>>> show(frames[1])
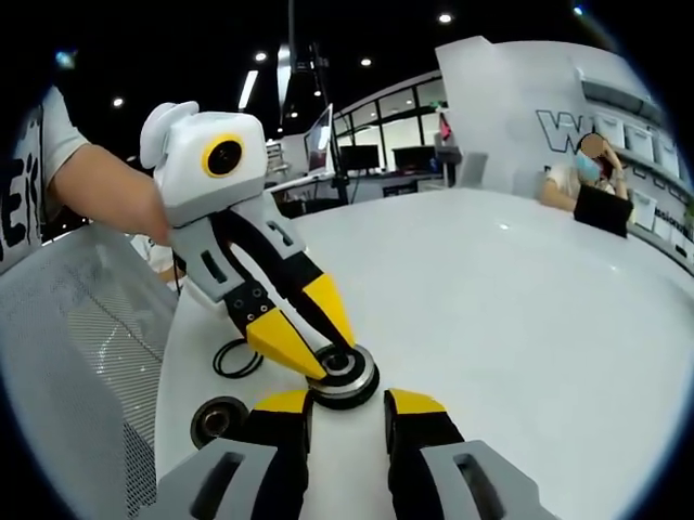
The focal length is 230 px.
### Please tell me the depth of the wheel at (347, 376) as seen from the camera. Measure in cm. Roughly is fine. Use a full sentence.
The distance between the lens and the wheel at (347, 376) is 12 cm.

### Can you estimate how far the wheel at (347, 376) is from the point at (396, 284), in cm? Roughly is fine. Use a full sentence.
Measured in 3D, the distance from the point at (396, 284) to the wheel at (347, 376) is 14 cm.

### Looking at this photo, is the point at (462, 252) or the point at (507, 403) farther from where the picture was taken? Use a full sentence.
Of the point at (462, 252) and the point at (507, 403), the more distant from the viewpoint is the point at (462, 252).

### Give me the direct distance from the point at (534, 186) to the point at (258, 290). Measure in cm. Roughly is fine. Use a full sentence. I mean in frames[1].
From the point at (534, 186) to the point at (258, 290) it is 253 cm.

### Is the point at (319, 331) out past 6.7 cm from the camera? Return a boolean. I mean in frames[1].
True

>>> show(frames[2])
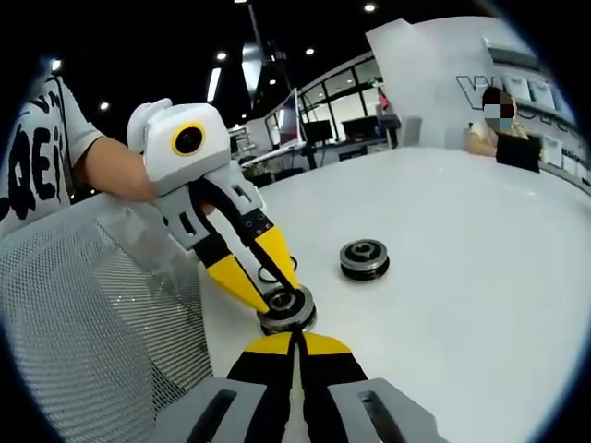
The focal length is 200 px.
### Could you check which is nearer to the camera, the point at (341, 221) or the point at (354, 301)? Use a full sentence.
Of the point at (341, 221) and the point at (354, 301), the one in front from the camera's view is the point at (354, 301).

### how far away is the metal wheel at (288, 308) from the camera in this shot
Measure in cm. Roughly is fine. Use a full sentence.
The estimated depth of the metal wheel at (288, 308) from the camera is 12 cm.

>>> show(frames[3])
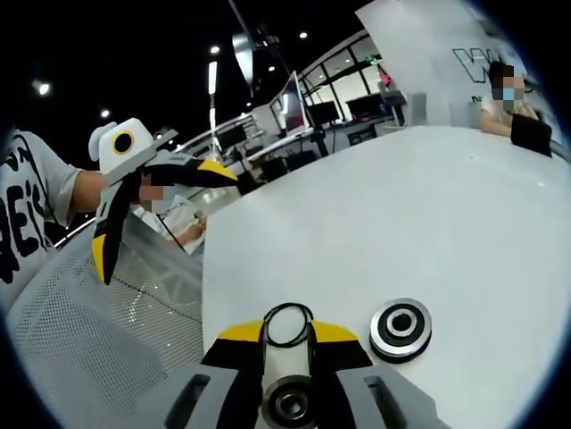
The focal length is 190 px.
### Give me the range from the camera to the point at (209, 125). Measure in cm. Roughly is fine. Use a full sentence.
From the viewpoint of this photo, the point at (209, 125) is 396 cm away.

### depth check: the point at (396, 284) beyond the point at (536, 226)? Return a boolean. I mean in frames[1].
False

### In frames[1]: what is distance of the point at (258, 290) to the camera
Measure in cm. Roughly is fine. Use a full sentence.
The camera sees the point at (258, 290) at a depth of 12 cm.

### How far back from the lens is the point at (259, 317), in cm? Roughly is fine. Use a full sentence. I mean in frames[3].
Judging by eye, the point at (259, 317) is 16 cm from the camera.

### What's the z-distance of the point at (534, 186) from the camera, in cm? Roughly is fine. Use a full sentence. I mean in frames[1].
The estimated depth of the point at (534, 186) from the camera is 158 cm.

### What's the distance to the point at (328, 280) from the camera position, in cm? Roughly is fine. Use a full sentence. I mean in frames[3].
The estimated depth of the point at (328, 280) from the camera is 17 cm.

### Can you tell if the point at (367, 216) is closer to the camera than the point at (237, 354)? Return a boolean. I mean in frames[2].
False

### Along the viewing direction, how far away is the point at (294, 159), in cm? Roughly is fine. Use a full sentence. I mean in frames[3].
The range from the camera to the point at (294, 159) is 230 cm.

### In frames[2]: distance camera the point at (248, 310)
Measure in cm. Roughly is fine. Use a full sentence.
Along the camera's viewing axis, the point at (248, 310) is 16 cm out.

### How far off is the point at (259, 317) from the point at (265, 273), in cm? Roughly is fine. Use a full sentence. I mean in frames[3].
A straight line from the point at (265, 273) to the point at (259, 317) would be 6 cm long.

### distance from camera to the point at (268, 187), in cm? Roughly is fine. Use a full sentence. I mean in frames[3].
The range from the camera to the point at (268, 187) is 59 cm.

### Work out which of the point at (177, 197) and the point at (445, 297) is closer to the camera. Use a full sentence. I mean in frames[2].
Between the point at (177, 197) and the point at (445, 297), the one that comes first in depth is the point at (445, 297).

